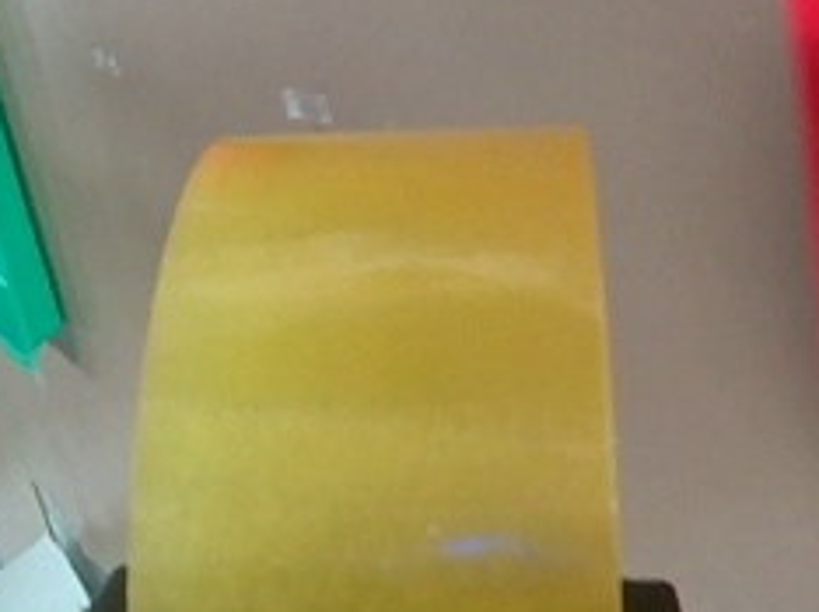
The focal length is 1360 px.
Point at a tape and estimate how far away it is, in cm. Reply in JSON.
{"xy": [379, 603], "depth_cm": 14.0}
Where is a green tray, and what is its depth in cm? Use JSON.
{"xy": [5, 246], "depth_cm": 89.5}
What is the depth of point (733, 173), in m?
0.313
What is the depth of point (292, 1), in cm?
47.4
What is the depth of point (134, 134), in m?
0.663
